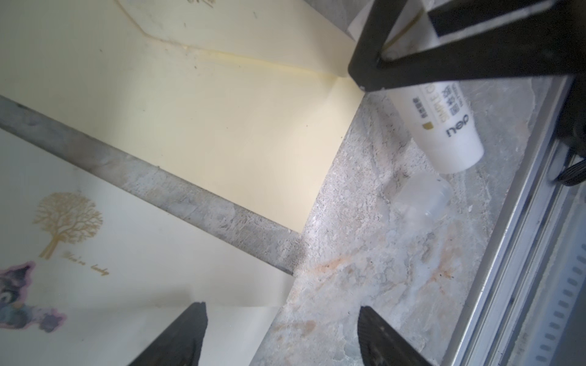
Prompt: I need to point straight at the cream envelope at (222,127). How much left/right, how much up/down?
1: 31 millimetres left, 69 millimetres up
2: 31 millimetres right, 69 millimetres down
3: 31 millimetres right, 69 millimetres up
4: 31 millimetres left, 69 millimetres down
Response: 1

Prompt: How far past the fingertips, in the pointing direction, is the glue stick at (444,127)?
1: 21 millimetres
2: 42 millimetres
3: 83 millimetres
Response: 2

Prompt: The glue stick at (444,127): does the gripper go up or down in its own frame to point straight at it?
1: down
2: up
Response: 2

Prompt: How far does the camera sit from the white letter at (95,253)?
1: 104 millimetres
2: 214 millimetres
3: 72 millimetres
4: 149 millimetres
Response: 1

